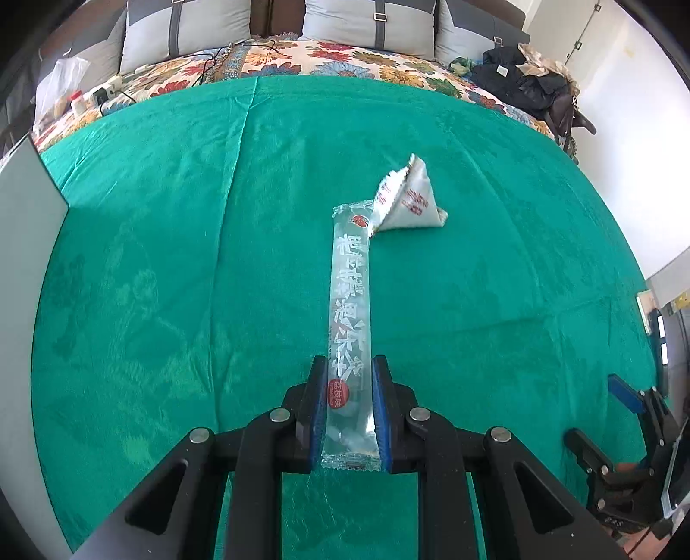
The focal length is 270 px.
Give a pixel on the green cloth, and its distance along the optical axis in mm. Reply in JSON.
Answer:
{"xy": [172, 258], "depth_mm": 135}

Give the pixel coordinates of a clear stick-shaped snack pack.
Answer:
[350, 310]

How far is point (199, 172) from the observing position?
0.167m

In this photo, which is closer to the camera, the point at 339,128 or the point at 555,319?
the point at 555,319

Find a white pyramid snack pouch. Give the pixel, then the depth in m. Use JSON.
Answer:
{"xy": [409, 198], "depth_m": 0.150}

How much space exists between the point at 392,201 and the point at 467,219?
81mm

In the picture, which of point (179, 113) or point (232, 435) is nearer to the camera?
point (232, 435)

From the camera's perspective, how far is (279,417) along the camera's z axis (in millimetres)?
72

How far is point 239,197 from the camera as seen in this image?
16.2 cm

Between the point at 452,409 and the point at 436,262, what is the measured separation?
0.093 meters

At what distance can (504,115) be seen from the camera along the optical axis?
1.217 feet

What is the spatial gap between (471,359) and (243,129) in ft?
0.859

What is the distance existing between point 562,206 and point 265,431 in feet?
1.307

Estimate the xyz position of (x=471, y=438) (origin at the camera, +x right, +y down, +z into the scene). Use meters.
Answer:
(0.038, 0.044, 0.066)

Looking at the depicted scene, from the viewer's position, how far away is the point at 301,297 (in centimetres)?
14.0

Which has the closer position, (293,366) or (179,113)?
(293,366)

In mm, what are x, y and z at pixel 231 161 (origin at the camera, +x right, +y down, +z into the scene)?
(-92, -107, 177)

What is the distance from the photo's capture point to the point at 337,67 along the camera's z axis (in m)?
0.482

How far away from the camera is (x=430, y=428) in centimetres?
6.7

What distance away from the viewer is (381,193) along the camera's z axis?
15.7 centimetres
